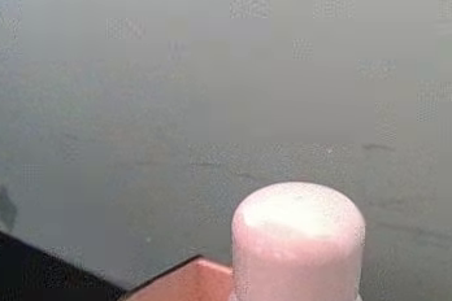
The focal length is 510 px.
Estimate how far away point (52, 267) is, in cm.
69.4
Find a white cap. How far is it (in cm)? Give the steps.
Location: (295, 231)
Edges: (233, 255), (361, 255)
Apparent size = 361 - 233 = 128 px
True size ≈ 3.0 cm
Depth = focal length * true size / apparent size = 510 * 3.0 / 128 = 12.0 cm
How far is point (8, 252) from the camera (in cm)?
74.4
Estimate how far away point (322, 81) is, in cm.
38.0
